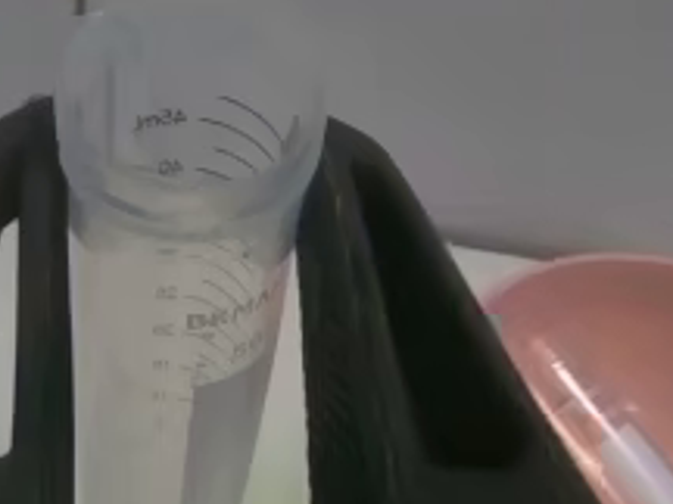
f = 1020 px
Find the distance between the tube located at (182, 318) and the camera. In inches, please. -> 4.7 inches
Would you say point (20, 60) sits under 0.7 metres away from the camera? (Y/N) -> Y
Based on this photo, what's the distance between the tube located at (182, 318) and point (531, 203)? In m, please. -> 0.341 metres
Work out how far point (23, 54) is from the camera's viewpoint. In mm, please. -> 403 millimetres
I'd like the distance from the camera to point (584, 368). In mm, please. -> 381 millimetres
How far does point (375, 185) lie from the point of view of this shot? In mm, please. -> 112 millimetres
